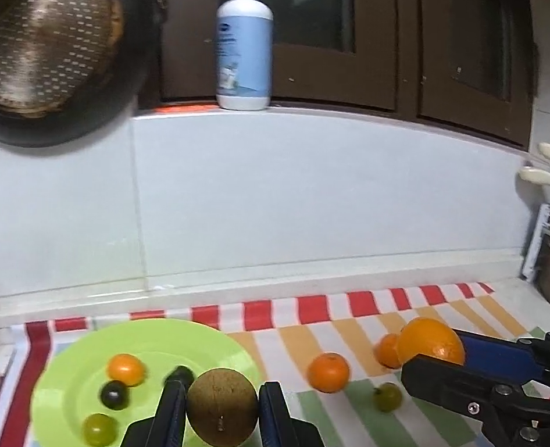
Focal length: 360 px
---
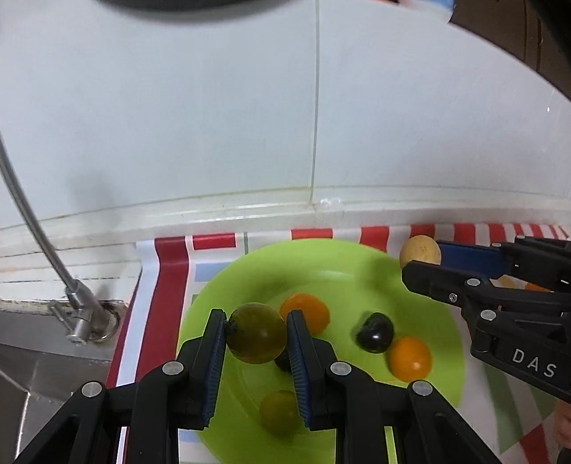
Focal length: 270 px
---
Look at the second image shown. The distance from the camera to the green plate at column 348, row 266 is 24cm.
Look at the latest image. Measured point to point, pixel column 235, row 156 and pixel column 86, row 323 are 20cm apart.
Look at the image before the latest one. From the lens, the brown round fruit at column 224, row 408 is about 10cm away.
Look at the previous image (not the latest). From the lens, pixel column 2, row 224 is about 31cm away.
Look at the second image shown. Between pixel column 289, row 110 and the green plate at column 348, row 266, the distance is 15cm.
